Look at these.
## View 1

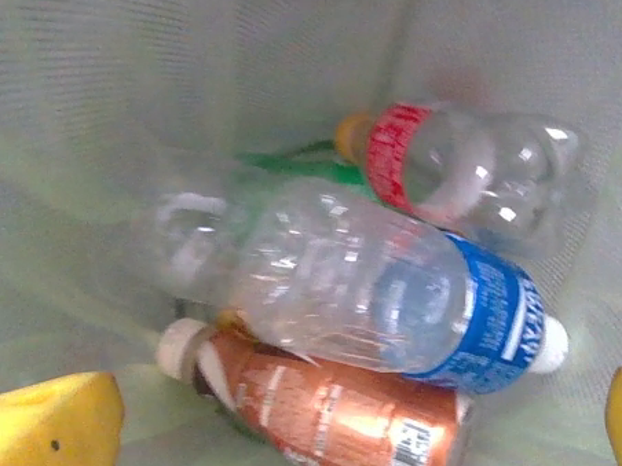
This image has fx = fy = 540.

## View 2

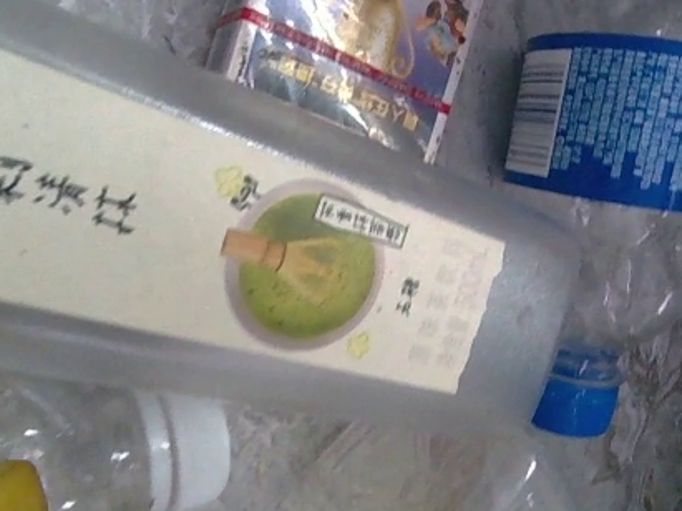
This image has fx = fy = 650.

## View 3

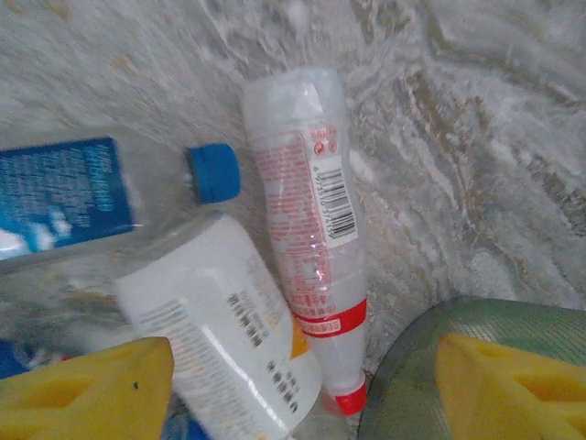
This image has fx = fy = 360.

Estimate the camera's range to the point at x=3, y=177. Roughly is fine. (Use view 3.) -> The camera is 130 mm from the point at x=3, y=177.
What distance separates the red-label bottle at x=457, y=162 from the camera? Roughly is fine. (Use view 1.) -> Around 233 mm.
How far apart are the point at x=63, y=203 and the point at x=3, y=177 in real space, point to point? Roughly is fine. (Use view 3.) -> Close to 21 mm.
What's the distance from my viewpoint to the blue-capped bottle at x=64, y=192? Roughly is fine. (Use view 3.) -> 138 mm from the camera.
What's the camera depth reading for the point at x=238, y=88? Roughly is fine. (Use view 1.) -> It's 263 mm away.
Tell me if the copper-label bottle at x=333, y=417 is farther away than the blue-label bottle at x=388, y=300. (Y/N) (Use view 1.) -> Y
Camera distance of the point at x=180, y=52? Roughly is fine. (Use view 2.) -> I'd say 153 mm.
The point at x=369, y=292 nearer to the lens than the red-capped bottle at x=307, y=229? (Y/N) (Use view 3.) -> N
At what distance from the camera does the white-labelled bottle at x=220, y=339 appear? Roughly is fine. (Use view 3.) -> 150 mm from the camera.
